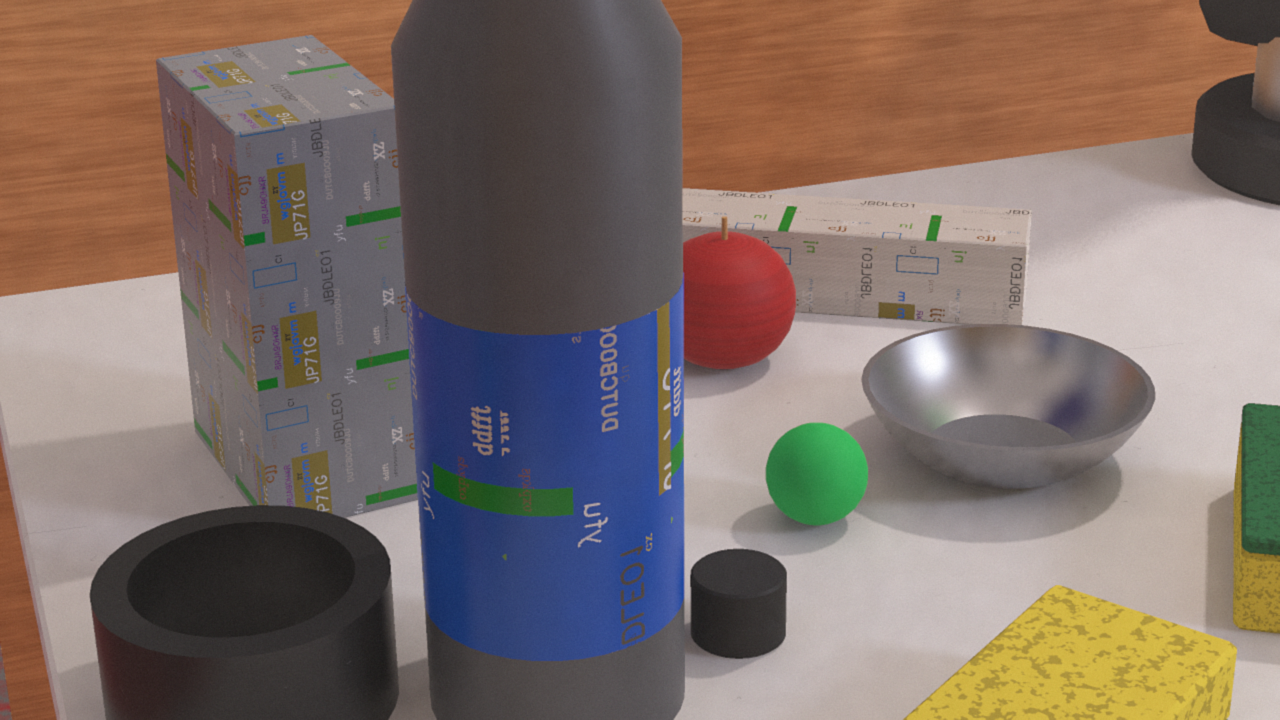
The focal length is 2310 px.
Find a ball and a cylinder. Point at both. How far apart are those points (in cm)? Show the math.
Ball: at (816, 473), depth ≈ 87.7 cm
Cylinder: at (738, 603), depth ≈ 80.4 cm
Gap in the image plane ≈ 5.3 cm
Depth gap = 87.7 − 80.4 = 7.3 cm
Total distance = √(gap in the image plane² + depth gap²) = √(5.3² + 7.3²) = 9.0 cm
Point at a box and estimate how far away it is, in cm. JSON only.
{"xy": [292, 273], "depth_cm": 85.9}
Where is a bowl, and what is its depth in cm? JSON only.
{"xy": [1007, 402], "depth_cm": 97.9}
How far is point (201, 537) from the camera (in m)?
0.81
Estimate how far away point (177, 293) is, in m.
1.11
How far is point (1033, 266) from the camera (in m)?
1.13
